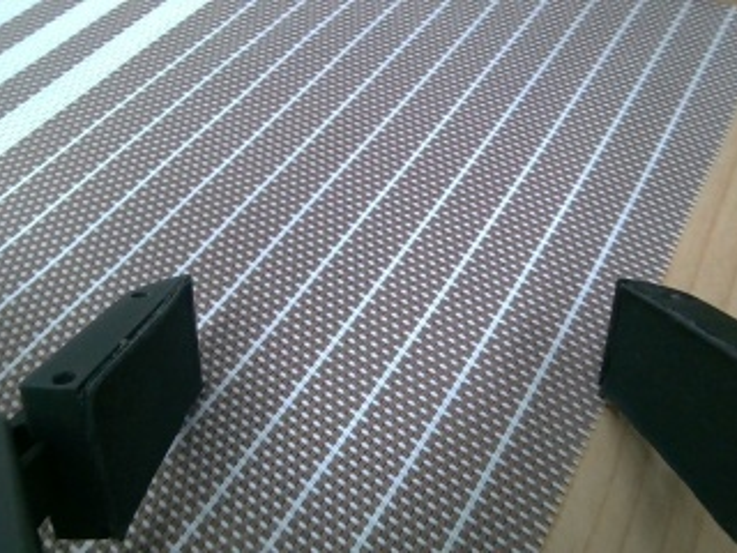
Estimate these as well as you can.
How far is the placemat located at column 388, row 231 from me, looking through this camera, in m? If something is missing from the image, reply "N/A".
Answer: 0.117 m
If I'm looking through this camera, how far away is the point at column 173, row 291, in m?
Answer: 0.082 m
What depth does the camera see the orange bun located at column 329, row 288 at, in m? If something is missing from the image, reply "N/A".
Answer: N/A
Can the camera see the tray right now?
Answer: No
